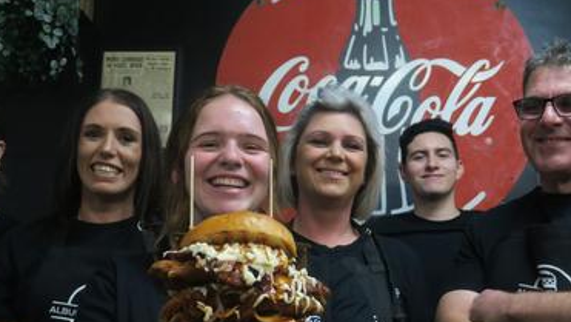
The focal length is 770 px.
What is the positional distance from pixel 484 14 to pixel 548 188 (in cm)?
239

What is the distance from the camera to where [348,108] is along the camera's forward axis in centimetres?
239

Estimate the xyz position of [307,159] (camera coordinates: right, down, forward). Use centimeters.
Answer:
(6, 0, 230)

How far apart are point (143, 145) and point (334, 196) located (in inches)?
24.4

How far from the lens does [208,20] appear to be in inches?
176

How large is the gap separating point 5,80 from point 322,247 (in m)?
2.86

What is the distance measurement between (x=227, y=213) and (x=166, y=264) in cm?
19

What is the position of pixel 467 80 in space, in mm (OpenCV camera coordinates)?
(993, -436, 4208)

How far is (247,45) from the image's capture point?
4.37m

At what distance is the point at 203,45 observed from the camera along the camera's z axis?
175 inches

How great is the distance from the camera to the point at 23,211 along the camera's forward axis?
14.1 feet

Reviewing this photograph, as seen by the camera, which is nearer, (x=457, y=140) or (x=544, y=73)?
(x=544, y=73)

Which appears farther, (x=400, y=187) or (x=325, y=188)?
(x=400, y=187)

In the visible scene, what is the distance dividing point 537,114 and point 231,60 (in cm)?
253

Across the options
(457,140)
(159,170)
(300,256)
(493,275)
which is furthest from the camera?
(457,140)

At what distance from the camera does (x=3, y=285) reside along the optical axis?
218cm

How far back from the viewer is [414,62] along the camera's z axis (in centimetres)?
427

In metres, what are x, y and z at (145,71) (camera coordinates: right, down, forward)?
(-0.80, -0.51, 4.37)

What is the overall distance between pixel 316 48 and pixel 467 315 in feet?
8.58

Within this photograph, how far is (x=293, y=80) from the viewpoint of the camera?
425cm

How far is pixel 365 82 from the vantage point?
4.24 m

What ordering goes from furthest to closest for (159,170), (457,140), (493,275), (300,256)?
(457,140)
(159,170)
(493,275)
(300,256)

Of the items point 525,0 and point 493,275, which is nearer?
point 493,275
